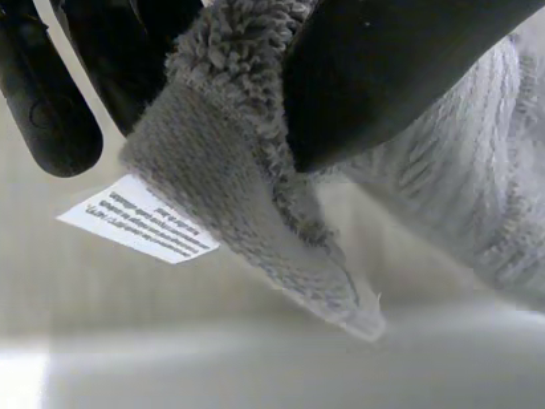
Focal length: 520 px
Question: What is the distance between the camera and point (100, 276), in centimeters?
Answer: Approximately 55.7 centimeters.

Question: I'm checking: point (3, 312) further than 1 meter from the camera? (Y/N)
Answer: N.

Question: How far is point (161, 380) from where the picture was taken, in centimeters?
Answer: Approximately 52.8 centimeters.

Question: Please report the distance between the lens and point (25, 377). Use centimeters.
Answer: Approximately 52.0 centimeters.

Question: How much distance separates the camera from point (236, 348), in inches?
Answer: Approximately 23.7 inches.

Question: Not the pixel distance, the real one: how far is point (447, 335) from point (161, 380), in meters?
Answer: Approximately 0.349 meters.

